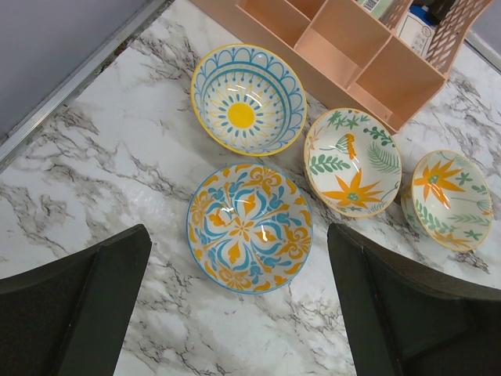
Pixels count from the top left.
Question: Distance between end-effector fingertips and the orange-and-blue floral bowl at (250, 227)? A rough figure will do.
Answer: The orange-and-blue floral bowl at (250, 227) is 18 cm away.

